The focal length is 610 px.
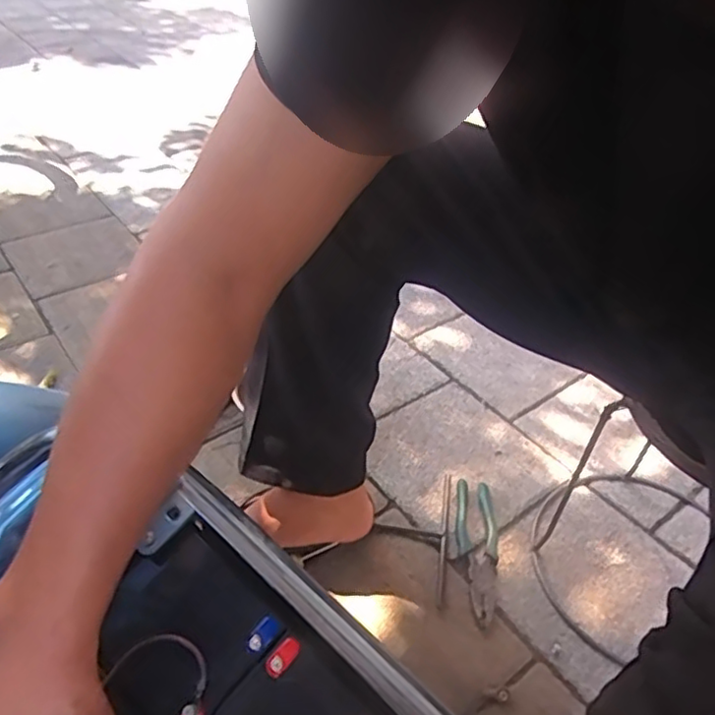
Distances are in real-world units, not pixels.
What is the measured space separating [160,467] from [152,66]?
2.338 metres

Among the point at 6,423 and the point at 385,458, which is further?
the point at 385,458

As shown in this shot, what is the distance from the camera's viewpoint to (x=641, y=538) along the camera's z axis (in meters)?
0.814

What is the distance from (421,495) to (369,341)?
0.303 meters

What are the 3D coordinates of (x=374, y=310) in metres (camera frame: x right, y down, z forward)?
(0.017, -0.048, 0.629)

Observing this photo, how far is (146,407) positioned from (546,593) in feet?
1.929

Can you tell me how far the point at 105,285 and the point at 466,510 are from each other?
804 mm

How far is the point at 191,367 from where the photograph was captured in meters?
0.359

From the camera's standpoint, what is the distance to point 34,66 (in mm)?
2107

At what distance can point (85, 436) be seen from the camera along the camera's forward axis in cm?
34.6

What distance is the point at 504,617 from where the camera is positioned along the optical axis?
0.719 meters

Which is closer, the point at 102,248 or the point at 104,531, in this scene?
the point at 104,531

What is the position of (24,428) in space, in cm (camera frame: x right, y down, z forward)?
(-28.2, 6.0, 51.9)

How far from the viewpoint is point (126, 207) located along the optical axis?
4.665ft

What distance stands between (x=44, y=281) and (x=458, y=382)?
816 mm

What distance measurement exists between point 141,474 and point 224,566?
0.612 feet

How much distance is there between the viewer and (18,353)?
1.020 m

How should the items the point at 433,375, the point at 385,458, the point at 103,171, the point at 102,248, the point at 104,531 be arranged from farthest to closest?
the point at 103,171
the point at 102,248
the point at 433,375
the point at 385,458
the point at 104,531

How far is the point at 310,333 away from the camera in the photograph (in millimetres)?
640

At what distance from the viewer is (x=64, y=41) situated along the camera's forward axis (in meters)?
2.392

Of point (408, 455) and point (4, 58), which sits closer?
point (408, 455)

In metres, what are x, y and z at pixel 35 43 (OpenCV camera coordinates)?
(-1.254, -1.223, 2.394)

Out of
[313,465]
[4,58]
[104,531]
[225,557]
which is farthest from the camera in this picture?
[4,58]
